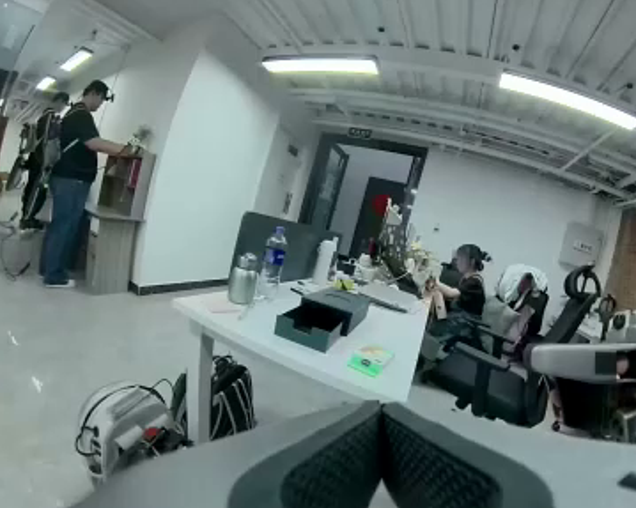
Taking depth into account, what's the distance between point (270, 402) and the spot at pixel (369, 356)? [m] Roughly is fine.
The distance is about 1.1 metres.
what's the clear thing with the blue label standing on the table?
It's a plastic water bottle.
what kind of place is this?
It looks like an office or lab workspace with white walls and a shiny pale floor.
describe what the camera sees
A gripper points toward a white table holding an open dark box, a green packet and some bottles, with a person seated behind it on the right and people standing by a wooden cabinet on the left.
